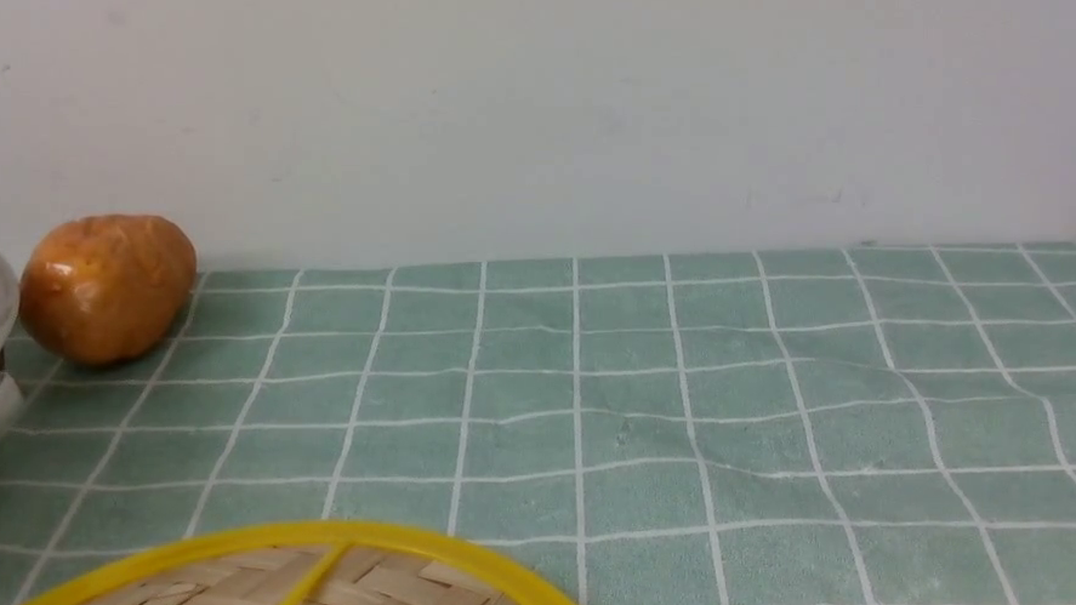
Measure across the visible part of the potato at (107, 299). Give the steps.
Actual size ≈ 6.8 cm
Edges: (107, 215), (107, 365)
Apparent size = 365 − 215 = 150 px
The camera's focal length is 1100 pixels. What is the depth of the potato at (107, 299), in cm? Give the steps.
Distance from the camera = focal length × actual size ÷ apparent size = 1100 × 6.8 ÷ 150 = 49.9 cm
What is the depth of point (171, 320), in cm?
51.5
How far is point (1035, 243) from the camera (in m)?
0.577
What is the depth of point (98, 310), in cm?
47.4
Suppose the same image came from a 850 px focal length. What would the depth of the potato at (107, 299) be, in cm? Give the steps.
Distance from the camera = focal length × actual size ÷ apparent size = 850 × 6.8 ÷ 150 = 38.5 cm
